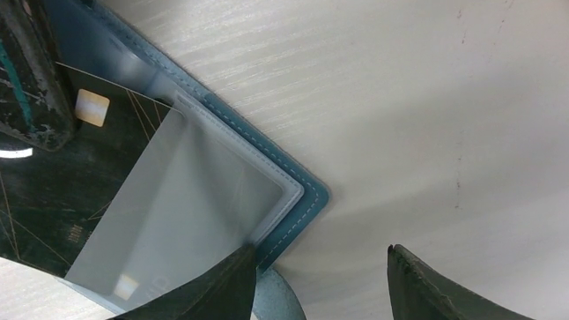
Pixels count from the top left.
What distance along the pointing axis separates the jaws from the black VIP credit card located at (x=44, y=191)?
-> 0.7 cm.
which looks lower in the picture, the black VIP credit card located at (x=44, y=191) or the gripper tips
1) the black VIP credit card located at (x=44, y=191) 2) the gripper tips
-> 2
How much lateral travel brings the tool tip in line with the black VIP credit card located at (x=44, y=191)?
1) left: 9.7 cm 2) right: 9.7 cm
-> 1
